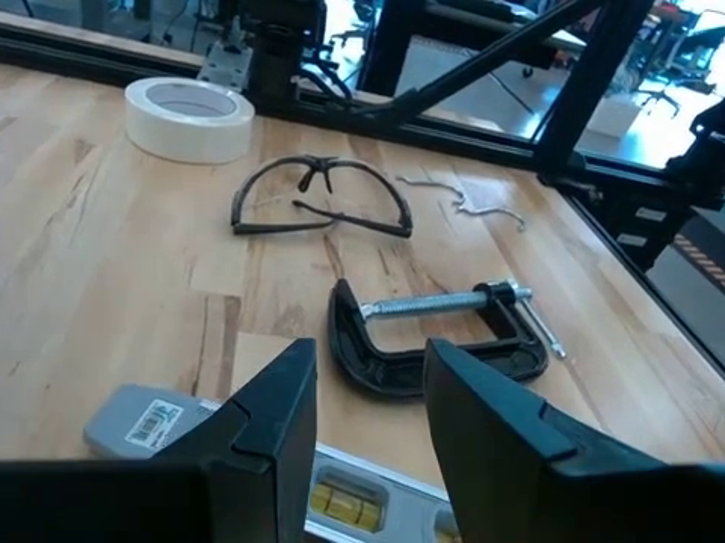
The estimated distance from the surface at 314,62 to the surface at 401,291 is 34.9 cm.
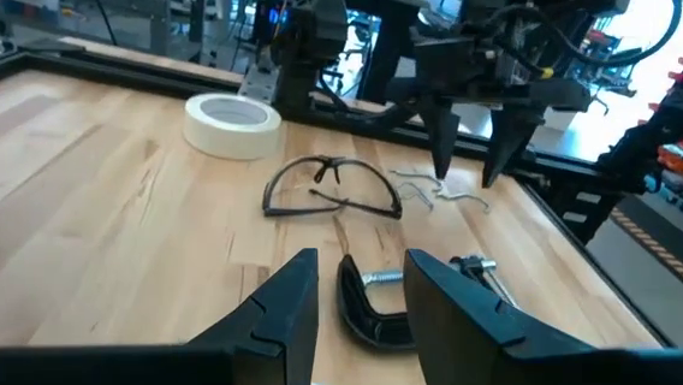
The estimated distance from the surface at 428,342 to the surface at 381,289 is 24.8 cm.
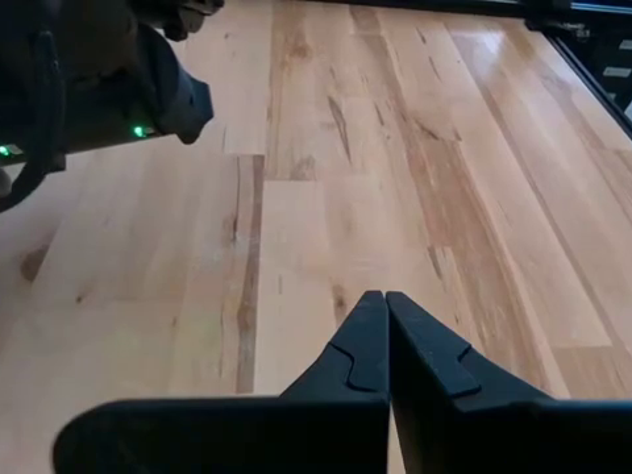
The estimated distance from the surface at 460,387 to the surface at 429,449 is 1.4 cm.
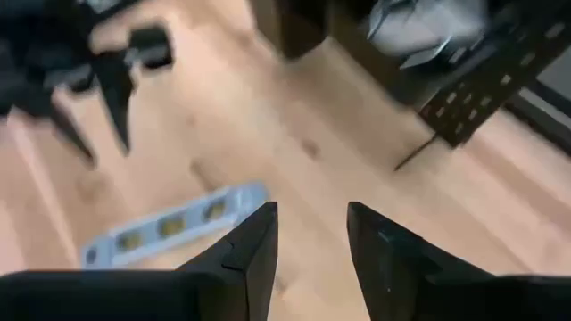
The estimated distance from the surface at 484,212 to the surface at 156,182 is 39.8 cm.
